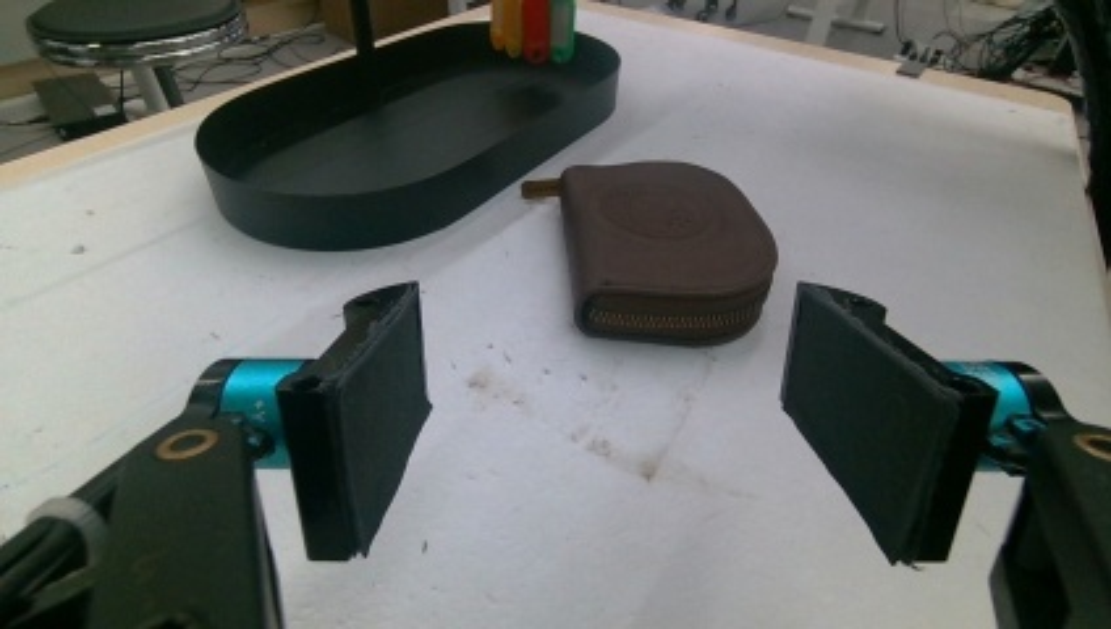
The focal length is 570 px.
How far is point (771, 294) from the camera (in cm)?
25.7
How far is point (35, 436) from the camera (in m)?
0.185
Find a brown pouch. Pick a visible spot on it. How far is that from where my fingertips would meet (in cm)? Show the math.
Where the fingertips would meet: at (604, 352), depth ≈ 11.4 cm
Brown pouch: at (669, 247), depth ≈ 23.2 cm
Ahead = object depth − fingertip depth = 23.2 − 11.4 = 11.8 cm
Right of the fingertips ≈ 3.7 cm
Down from the fingertips ≈ -3.5 cm
Straight-line distance = √(ahead² + right² + down²) = √(11.8² + 3.7² + (-3.5)²) = 12.9 cm
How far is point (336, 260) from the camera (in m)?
0.262
